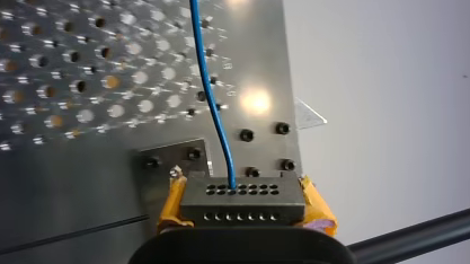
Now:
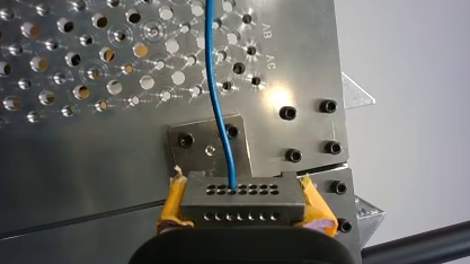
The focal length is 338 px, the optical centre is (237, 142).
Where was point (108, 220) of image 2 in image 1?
[81, 238]
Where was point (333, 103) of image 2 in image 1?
[286, 125]
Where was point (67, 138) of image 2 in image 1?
[40, 164]
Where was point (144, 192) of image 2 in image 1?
[115, 211]
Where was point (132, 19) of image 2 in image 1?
[104, 54]
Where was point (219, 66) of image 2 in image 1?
[184, 94]
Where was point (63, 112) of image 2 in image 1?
[35, 140]
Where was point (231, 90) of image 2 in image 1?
[195, 116]
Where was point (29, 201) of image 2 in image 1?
[5, 223]
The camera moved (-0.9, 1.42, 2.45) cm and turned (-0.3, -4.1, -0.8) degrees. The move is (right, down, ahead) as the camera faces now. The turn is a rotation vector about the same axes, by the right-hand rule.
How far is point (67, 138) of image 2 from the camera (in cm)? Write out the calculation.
In image 1: (40, 164)
Lens distortion: small
Without the rotation = (40, 164) rotated by (0.3, 4.1, 0.8) degrees = (71, 159)
Shift in y = 159 - 138 = 21 px
Pixels from centre = 159 - 142 = 17 px
Depth = (focal length * move down - pixels from centre * move ahead) / shift = (338 * 1.42 - 17 * 2.45) / 21 = (479.96 - 41.65) / 21 = 438.31 / 21 = 20.9 cm
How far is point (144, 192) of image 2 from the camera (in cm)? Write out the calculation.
In image 1: (115, 211)
Lens distortion: small
Without the rotation = (115, 211) rotated by (0.3, 4.1, 0.8) degrees = (141, 206)
Shift in y = 206 - 192 = 14 px
Pixels from centre = 206 - 142 = 64 px
Depth = (focal length * move down - pixels from centre * move ahead) / shift = (338 * 1.42 - 64 * 2.45) / 14 = (479.96 - 156.8) / 14 = 323.16 / 14 = 23.1 cm
